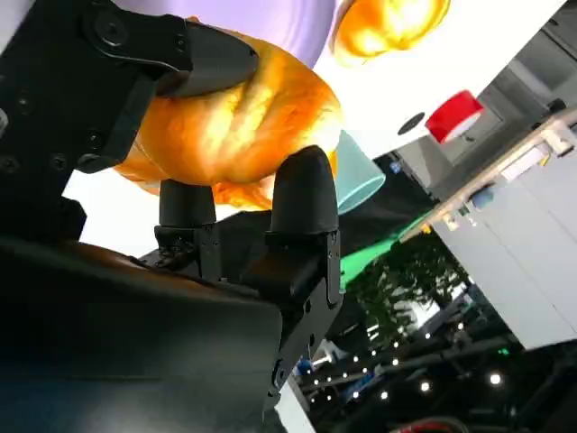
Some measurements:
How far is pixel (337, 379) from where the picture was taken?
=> 440.2 centimeters
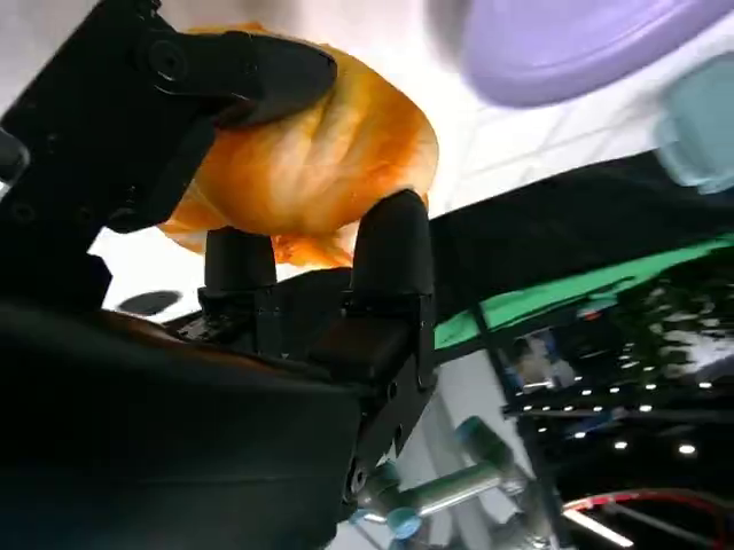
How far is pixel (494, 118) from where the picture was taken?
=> 33.5 centimeters
